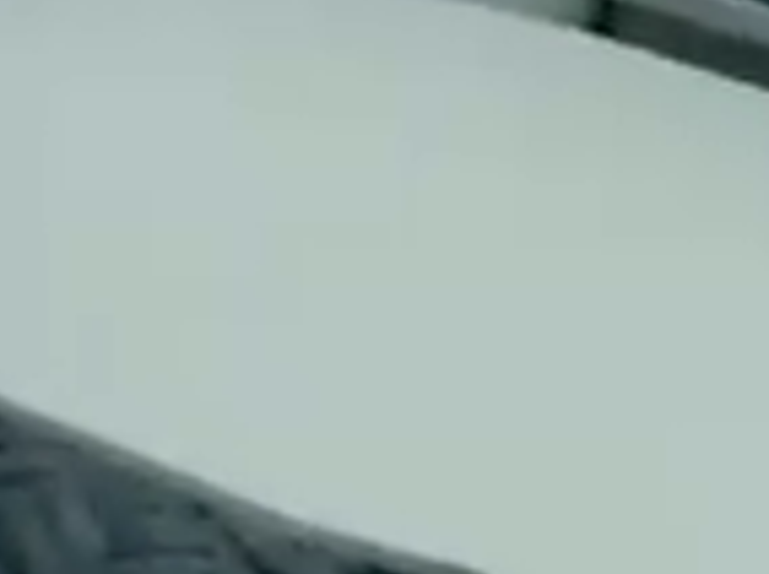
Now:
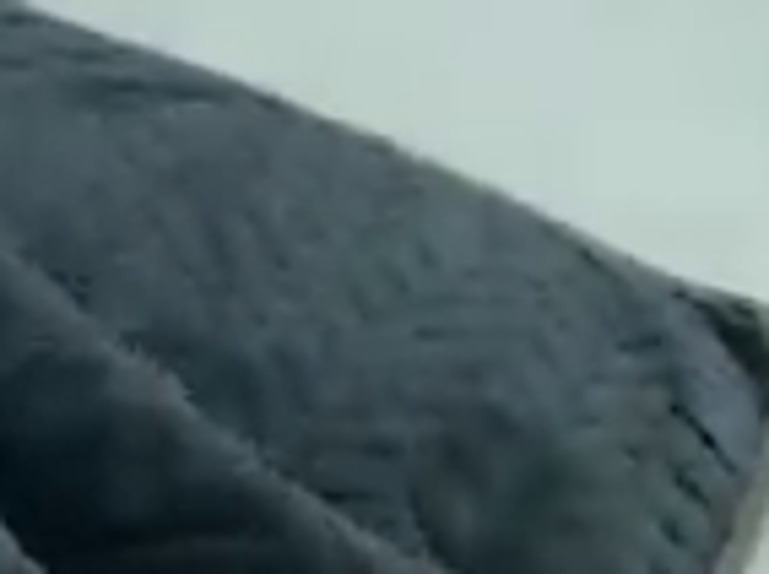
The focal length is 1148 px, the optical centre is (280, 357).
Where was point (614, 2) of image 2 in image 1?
[331, 154]
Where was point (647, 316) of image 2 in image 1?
out of view
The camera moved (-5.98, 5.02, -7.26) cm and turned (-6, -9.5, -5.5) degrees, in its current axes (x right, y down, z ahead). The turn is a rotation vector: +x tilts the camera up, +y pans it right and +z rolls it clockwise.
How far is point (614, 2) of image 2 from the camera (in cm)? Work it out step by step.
In image 1: (331, 154)
Lens distortion: too large to triangulate
Estimated depth ≈ 60.6 cm
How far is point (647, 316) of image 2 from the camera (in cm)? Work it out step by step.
In image 1: out of view, so can't triangulate
Estimated depth ≈ 31.5 cm
